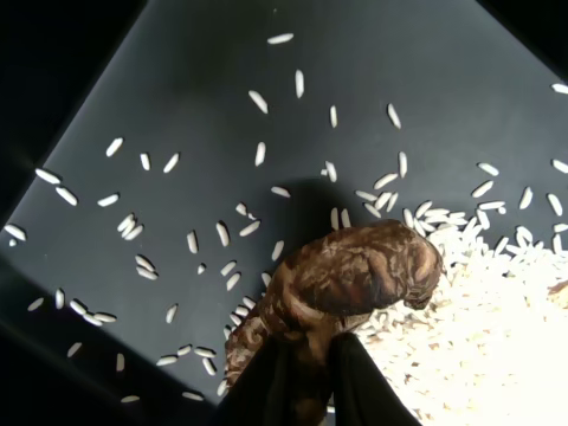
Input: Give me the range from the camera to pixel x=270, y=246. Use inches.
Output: 5 in.
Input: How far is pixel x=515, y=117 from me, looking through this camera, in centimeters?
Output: 10 cm.
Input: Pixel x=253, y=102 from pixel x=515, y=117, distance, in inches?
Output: 3 in.
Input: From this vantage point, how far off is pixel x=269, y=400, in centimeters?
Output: 6 cm.
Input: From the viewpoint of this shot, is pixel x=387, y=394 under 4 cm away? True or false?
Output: False.
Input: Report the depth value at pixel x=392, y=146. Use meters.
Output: 0.11 m.
